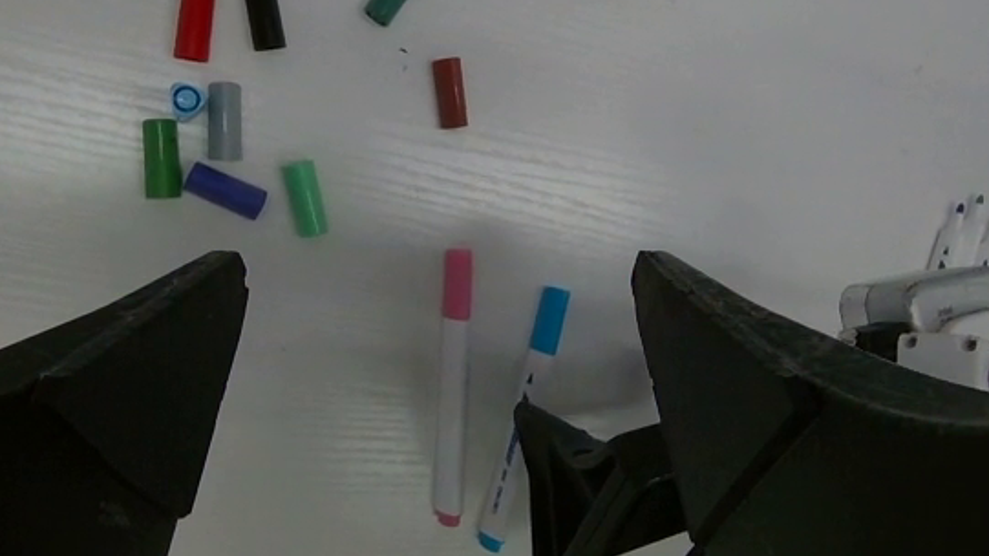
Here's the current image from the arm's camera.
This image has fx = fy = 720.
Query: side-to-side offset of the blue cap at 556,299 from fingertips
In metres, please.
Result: About 0.048 metres right, I think.
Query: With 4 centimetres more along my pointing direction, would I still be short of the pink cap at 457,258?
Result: Yep
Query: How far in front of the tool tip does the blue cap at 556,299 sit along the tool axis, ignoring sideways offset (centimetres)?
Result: Around 8.7 centimetres forward.
